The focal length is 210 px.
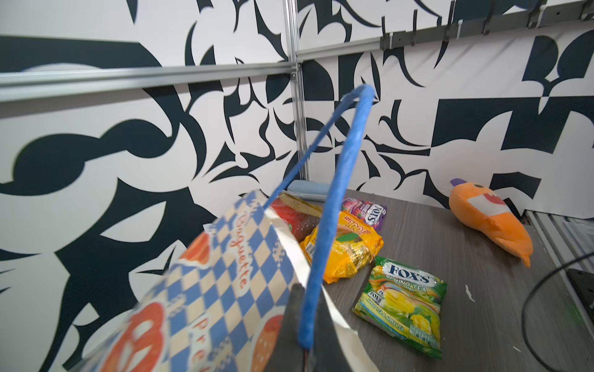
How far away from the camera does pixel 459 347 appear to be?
32.4 centimetres

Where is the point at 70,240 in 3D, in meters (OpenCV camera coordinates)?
(-0.394, 0.098, 0.348)

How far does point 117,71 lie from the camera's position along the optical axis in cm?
34.4

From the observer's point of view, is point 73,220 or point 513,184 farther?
point 513,184

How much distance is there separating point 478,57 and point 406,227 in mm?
439

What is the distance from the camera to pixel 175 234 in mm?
494

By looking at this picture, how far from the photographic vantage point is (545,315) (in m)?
0.351

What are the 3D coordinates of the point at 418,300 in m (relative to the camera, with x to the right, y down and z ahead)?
(0.200, 0.201, 0.365)

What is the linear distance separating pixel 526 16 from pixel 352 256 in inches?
23.67

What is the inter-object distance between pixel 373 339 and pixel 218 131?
55.1cm

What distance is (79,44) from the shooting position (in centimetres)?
32.7

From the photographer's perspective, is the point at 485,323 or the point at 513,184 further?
the point at 513,184

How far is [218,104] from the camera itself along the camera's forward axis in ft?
1.804

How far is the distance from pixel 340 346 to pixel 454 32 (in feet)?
2.221

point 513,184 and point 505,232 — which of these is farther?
point 513,184

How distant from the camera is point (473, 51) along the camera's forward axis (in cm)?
51.9

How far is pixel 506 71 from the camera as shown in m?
0.503

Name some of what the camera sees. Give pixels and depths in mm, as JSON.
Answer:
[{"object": "blue handle", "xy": [334, 206], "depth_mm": 62}]
